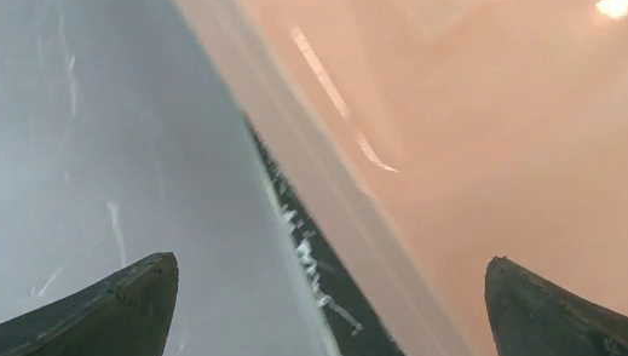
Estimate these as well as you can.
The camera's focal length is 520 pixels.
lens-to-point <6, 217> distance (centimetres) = 32.7
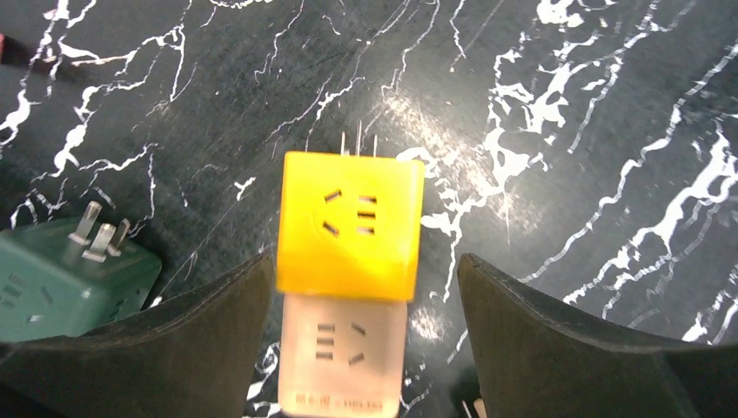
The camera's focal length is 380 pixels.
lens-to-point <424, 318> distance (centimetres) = 22.6
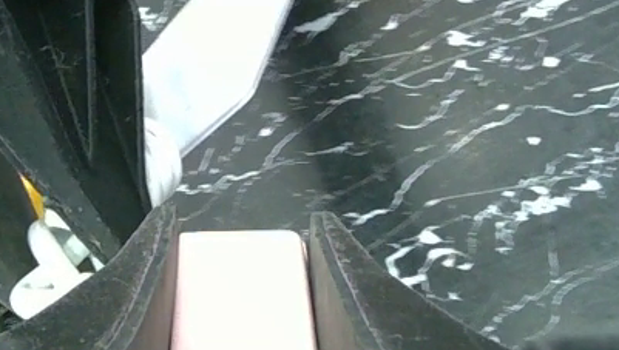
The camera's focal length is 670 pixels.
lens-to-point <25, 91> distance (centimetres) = 12.7
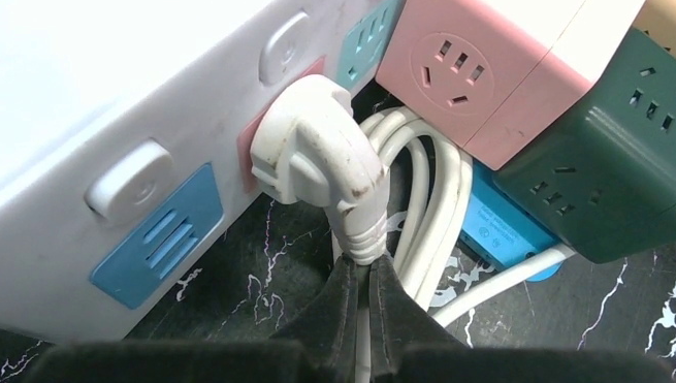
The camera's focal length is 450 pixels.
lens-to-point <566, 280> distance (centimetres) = 20.2
